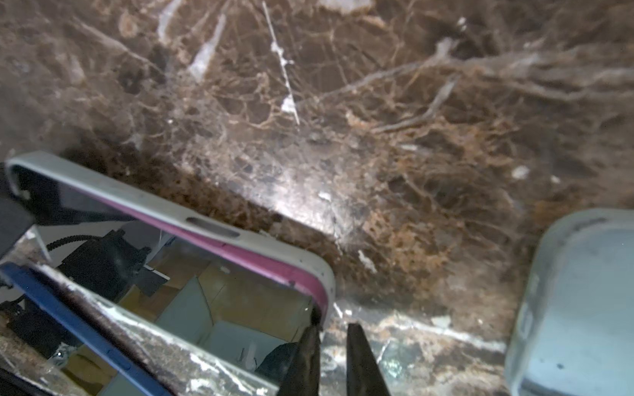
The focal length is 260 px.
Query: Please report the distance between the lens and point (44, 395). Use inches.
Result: 10.5
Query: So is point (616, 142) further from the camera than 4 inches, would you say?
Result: Nope
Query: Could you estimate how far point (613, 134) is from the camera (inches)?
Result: 2.4
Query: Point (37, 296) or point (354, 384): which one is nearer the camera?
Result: point (354, 384)
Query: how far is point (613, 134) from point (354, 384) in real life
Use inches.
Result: 3.6
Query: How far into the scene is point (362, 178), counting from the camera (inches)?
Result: 3.4
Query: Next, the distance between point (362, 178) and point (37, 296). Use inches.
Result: 8.9
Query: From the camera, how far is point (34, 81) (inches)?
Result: 4.8
